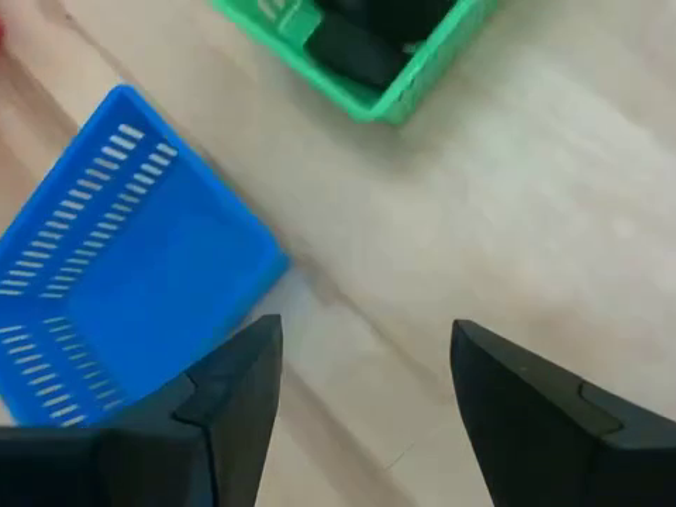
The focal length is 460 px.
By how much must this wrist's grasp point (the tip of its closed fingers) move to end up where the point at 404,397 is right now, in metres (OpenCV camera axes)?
(0.024, 0.049, 0.105)

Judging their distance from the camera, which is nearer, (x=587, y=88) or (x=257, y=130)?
(x=587, y=88)

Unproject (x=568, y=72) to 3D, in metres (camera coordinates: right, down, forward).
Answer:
(0.102, -0.080, 0.203)

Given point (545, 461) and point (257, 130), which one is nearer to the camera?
point (545, 461)

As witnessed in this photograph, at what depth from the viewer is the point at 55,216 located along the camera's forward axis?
224 millimetres

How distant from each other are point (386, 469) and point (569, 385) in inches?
6.45

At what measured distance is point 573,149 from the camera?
0.658 feet

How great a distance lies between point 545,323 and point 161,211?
206mm

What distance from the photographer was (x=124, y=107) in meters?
0.206

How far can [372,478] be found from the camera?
0.710 ft

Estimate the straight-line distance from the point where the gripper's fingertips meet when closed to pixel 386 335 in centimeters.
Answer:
11.2

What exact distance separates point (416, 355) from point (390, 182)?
84 mm

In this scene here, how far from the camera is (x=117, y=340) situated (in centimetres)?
26.0

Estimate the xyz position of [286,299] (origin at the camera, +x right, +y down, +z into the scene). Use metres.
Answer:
(-0.027, 0.024, 0.234)

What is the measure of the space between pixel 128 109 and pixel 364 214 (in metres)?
0.121

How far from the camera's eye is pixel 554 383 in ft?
0.239

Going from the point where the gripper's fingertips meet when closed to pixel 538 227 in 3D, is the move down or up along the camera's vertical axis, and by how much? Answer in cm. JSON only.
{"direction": "up", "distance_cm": 3.1}

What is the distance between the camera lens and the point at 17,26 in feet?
0.985

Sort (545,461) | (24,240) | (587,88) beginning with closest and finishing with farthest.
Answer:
(545,461), (587,88), (24,240)

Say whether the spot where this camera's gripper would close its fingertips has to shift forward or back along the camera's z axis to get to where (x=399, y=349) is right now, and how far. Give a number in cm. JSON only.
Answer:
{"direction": "forward", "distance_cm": 10.7}

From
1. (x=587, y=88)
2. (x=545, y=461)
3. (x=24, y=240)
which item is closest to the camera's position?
(x=545, y=461)

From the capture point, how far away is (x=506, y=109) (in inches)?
8.24

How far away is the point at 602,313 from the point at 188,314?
0.663ft

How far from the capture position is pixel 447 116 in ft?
0.711

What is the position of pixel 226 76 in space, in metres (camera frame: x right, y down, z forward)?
(-0.063, -0.099, 0.252)

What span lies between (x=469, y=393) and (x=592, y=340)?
0.422 feet

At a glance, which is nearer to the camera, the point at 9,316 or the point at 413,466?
the point at 413,466
